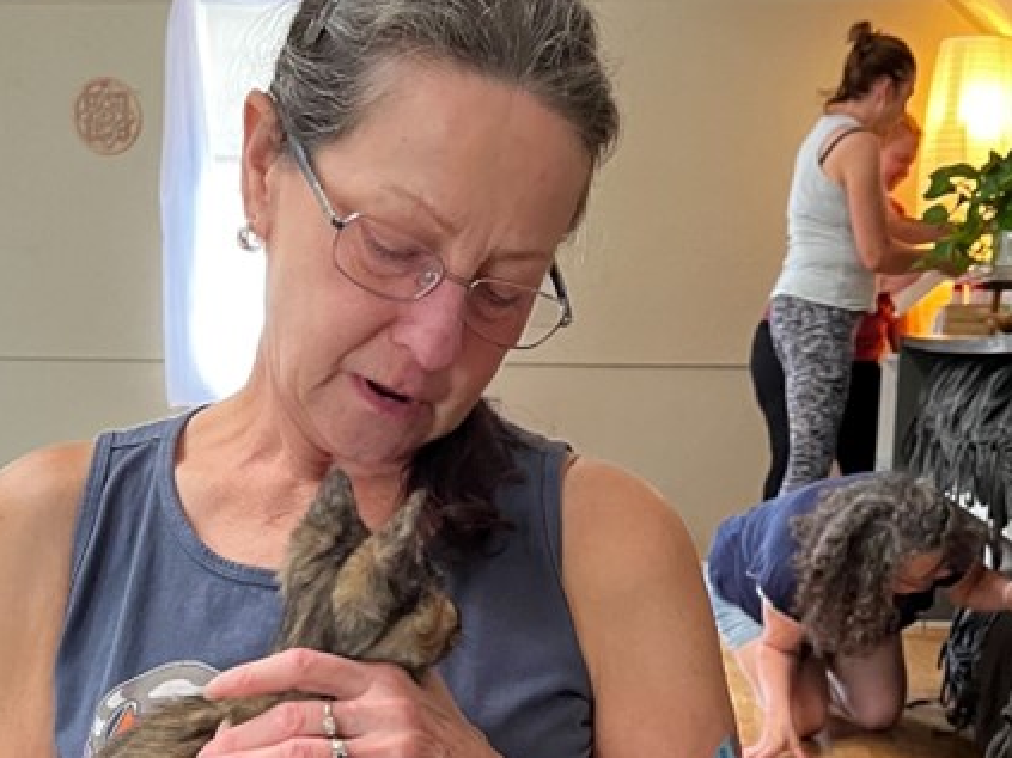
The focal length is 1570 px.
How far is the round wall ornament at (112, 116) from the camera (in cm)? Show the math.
Endpoints: (108, 76), (108, 157)
True size ≈ 33.9 cm
Size in the image = 157 - 76 = 81 px
Depth = focal length · true size / size in the image = 1570 · 33.9 / 81 = 657.1 cm
